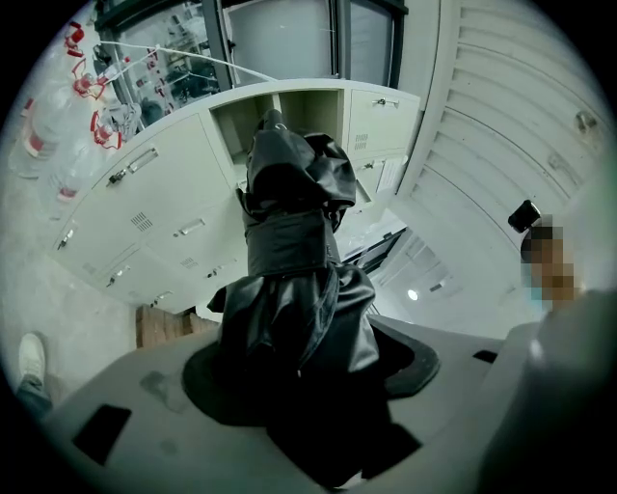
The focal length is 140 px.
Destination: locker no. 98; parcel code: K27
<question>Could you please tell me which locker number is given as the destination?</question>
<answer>The destination is locker number 98.</answer>
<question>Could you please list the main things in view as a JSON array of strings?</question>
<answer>["shiny black cover", "pale lockers", "clear bottles with red handles", "white shoe", "window", "pixelated area"]</answer>
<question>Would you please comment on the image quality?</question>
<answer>Slightly soft, with strong fisheye distortion and dark corners.</answer>
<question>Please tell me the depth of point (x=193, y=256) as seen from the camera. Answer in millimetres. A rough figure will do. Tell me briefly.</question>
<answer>527 millimetres or so.</answer>
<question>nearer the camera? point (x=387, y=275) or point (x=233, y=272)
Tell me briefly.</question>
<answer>Point (x=233, y=272).</answer>
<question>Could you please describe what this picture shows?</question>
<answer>A fisheye view shows an arm-like shape in a shiny black cover reaching toward a bank of pale lockers, with clear bottles on the left and part of a person at the right.</answer>
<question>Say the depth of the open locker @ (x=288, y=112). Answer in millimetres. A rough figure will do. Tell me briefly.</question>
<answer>Roughly 601 millimetres from the viewpoint.</answer>
